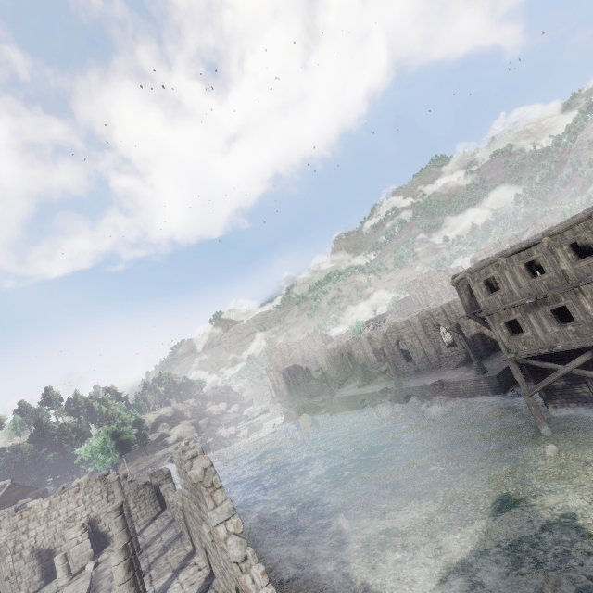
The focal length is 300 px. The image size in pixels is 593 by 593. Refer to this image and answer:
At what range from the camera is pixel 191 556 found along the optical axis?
13.7 meters

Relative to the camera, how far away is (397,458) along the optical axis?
73.6ft

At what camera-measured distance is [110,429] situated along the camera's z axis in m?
54.3

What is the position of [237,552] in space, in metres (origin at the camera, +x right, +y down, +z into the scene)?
(-1.69, 7.37, 8.53)

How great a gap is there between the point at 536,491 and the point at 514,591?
5.53m

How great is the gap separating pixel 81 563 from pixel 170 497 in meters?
5.93

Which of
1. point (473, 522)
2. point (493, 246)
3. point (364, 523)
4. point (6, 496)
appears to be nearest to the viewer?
point (473, 522)

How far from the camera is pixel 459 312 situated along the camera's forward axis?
3119 cm

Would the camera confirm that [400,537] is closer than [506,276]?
Yes

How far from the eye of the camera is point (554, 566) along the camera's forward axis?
391 inches

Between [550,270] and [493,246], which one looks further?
[493,246]

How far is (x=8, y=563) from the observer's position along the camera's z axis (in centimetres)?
1792

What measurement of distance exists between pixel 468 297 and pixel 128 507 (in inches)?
1082

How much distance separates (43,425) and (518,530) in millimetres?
87076

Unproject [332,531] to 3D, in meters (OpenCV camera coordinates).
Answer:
(2.04, 13.45, 16.98)

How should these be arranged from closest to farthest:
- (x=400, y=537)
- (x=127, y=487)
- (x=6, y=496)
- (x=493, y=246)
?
(x=400, y=537), (x=127, y=487), (x=6, y=496), (x=493, y=246)

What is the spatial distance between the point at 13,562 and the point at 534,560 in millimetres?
27525

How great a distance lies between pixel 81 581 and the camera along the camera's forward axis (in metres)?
15.5

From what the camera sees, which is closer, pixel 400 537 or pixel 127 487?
pixel 400 537

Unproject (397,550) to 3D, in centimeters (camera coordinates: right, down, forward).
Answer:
(456, 1155, 1346)

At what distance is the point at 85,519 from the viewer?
19953mm

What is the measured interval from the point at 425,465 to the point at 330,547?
8.16 m

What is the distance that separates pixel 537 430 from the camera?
17.8 m
